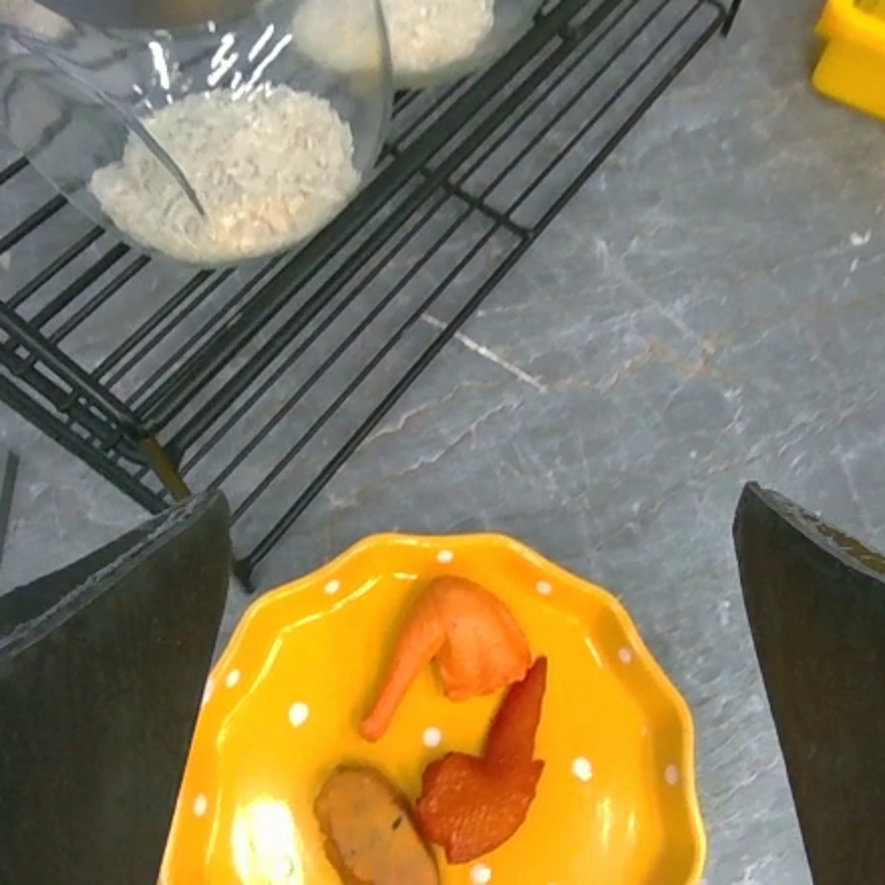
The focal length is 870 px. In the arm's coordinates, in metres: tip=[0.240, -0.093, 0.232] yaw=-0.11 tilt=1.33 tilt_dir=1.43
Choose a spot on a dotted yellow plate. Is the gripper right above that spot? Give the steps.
Dotted yellow plate: at (610, 829)
Where the gripper would land: (431, 691)
Gap right in the image ~ 0.069 m
Gap up in the image ~ -0.050 m
Image right, in the arm's axes = (cos(yaw), sin(yaw)) = (cos(-0.11), sin(-0.11)) = (0.994, -0.110)
Image up, in the arm's axes = (-sin(yaw), cos(yaw)) = (0.110, 0.994)
Move = gap right * image right + gap up * image up = 0.069 * (0.994, -0.110) + (-0.050) * (0.110, 0.994) = (0.063, -0.057) m
New position = tip + move = (0.240, -0.093) + (0.063, -0.057) = (0.303, -0.150) m
Distance to move = sqrt(0.063**2 + (-0.057)**2) = 0.085 m
Lined up (within 0.02 m)? 0.085 >= 0.02, so no
